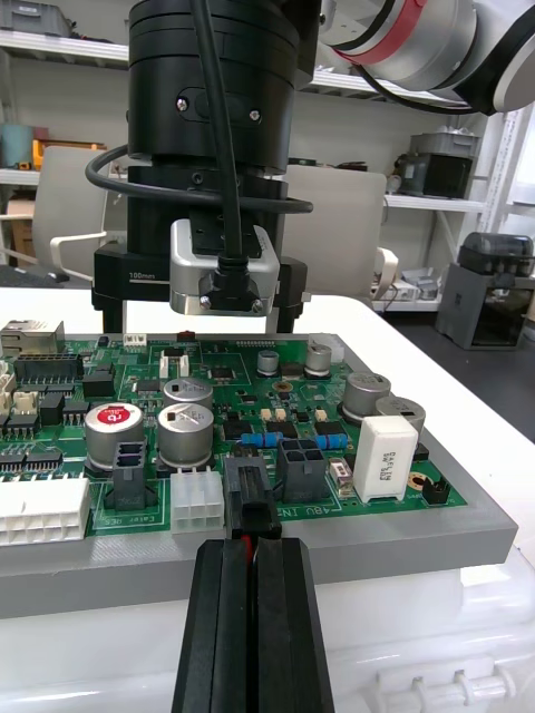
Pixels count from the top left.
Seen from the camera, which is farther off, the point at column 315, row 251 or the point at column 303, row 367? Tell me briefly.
The point at column 315, row 251 is further away.
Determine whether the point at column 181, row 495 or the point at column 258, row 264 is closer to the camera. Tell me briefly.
Pretty sure it's the point at column 181, row 495.
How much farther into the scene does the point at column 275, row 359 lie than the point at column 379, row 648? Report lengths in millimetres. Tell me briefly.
The point at column 275, row 359 is farther by 70 millimeters.
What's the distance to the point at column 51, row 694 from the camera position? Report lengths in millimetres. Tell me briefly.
Looks like 119 millimeters.
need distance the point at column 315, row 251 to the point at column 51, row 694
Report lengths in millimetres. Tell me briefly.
Approximately 1617 millimeters.
